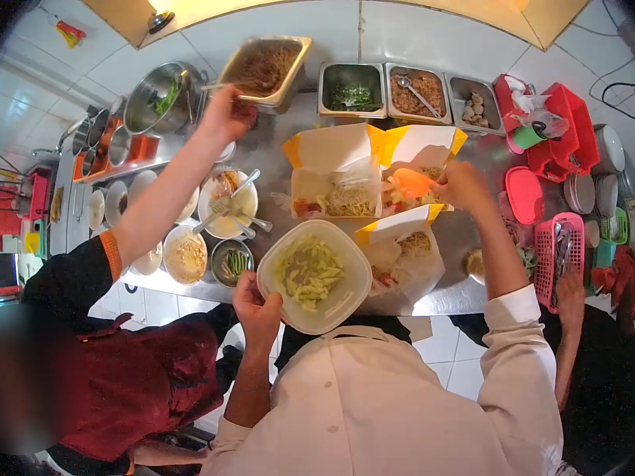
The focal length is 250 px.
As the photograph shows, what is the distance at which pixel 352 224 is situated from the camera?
61.3 centimetres

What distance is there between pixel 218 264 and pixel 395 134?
51.1cm

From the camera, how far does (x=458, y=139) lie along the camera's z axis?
40.7 centimetres

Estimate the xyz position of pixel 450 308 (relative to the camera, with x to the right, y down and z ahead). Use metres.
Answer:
(0.348, 0.185, 0.555)

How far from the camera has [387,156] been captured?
1.558 ft

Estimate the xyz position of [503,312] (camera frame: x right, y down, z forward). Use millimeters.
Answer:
(279, 112, 279)

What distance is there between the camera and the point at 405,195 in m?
0.517

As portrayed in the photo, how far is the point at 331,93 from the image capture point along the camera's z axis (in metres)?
0.576

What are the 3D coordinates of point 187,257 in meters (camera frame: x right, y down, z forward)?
(-0.365, 0.055, 0.619)

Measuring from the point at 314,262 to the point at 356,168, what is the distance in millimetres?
233

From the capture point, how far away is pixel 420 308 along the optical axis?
55.7 centimetres

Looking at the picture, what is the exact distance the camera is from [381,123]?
55.9 centimetres

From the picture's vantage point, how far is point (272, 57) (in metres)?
0.410

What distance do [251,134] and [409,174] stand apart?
1.441ft

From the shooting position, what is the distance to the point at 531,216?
0.496 metres
